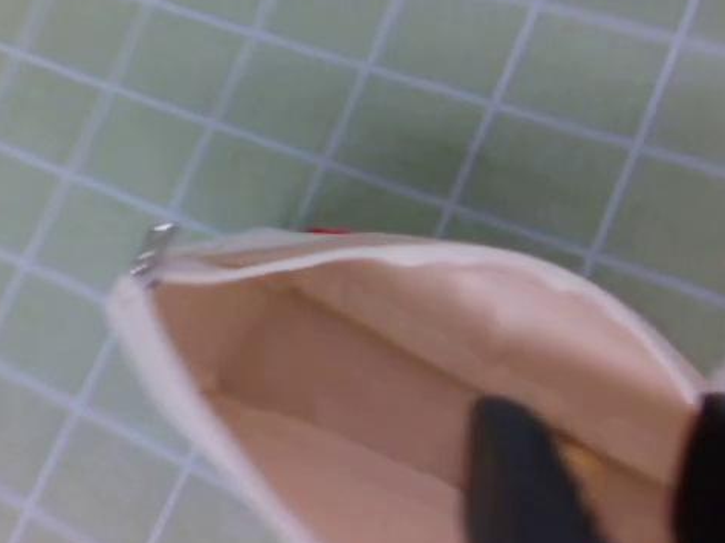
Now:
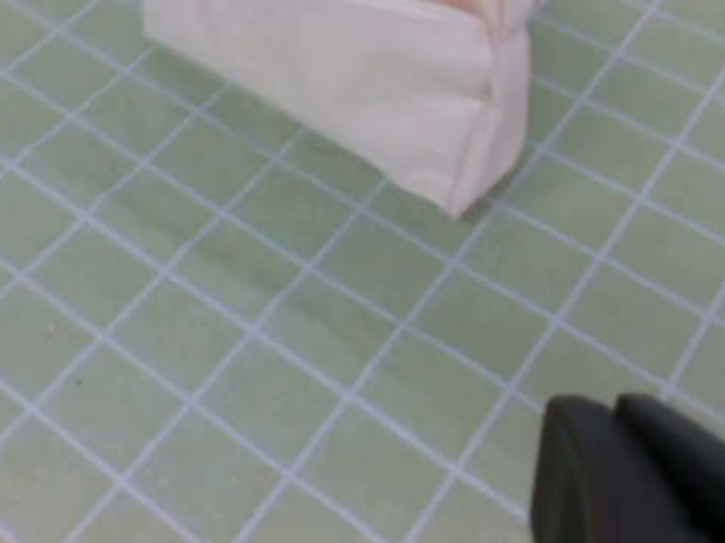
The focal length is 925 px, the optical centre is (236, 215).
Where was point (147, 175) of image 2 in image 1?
out of view
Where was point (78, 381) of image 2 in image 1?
out of view
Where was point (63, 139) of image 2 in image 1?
out of view
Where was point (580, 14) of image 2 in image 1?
out of view
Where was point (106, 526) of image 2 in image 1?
out of view
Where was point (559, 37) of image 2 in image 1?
out of view
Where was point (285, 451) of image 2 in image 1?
out of view
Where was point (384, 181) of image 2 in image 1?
out of view
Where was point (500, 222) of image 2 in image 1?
out of view
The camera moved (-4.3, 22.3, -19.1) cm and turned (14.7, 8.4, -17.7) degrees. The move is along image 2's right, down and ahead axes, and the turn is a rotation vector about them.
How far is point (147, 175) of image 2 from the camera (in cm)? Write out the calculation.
In image 1: out of view, so can't triangulate
Depth ≈ 43.6 cm
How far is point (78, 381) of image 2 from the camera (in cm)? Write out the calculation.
In image 1: out of view, so can't triangulate
Depth ≈ 37.6 cm
